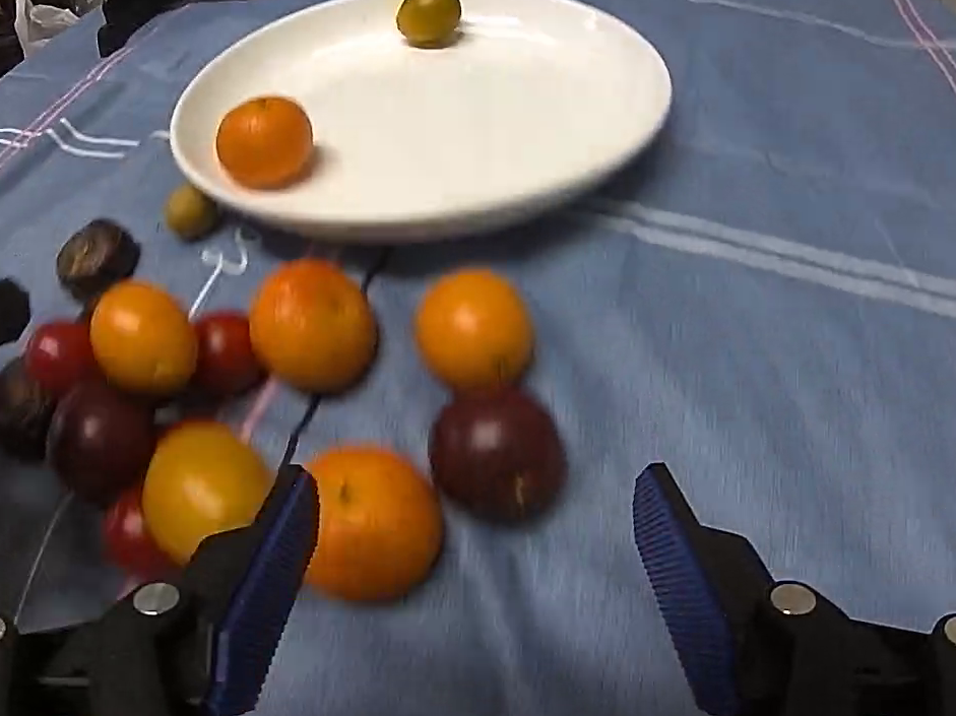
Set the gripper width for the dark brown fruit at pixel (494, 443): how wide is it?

3.6 centimeters or so.

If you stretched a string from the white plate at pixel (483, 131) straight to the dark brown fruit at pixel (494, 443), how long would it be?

Just about 19.4 centimeters.

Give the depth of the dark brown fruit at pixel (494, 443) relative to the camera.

The dark brown fruit at pixel (494, 443) sits about 15.9 centimeters away.

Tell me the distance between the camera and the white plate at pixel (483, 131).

About 30.7 centimeters from the camera.

